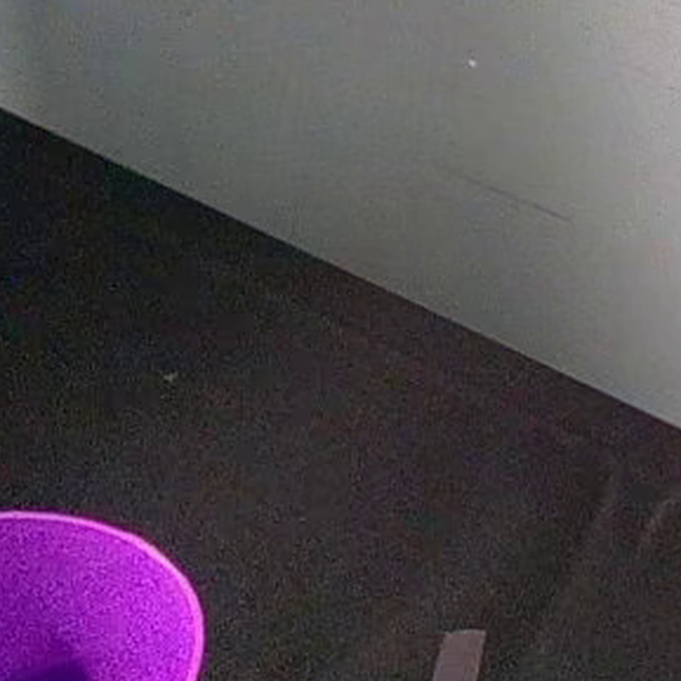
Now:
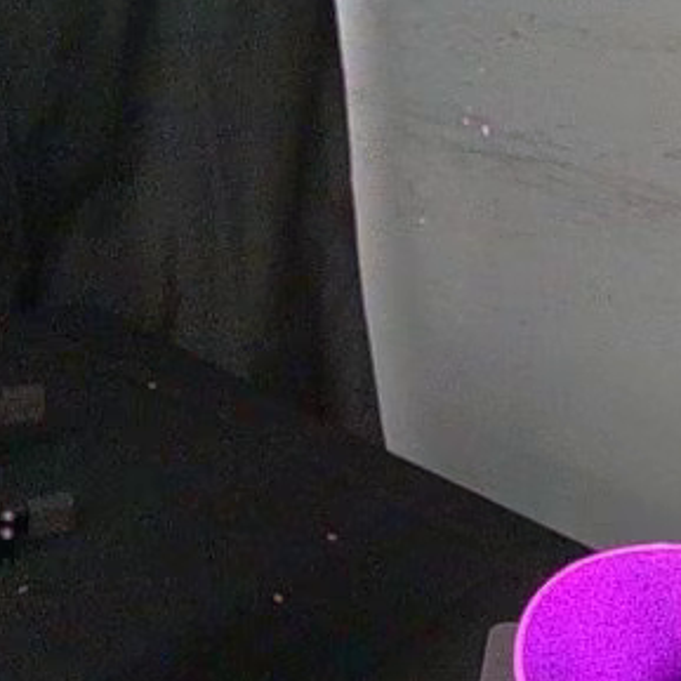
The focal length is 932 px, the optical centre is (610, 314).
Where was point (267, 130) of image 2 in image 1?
out of view
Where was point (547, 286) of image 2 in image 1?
out of view
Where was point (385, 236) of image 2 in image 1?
out of view
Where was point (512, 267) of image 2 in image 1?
out of view
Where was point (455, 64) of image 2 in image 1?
out of view
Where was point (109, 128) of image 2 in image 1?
out of view
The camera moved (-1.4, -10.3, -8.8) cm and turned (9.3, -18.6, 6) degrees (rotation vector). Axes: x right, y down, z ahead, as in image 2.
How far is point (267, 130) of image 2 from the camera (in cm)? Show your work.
Match in image 1: out of view, so can't triangulate
Depth by eye ≈ 94.2 cm
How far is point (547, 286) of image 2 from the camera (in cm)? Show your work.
Match in image 1: out of view, so can't triangulate
Depth by eye ≈ 93.3 cm
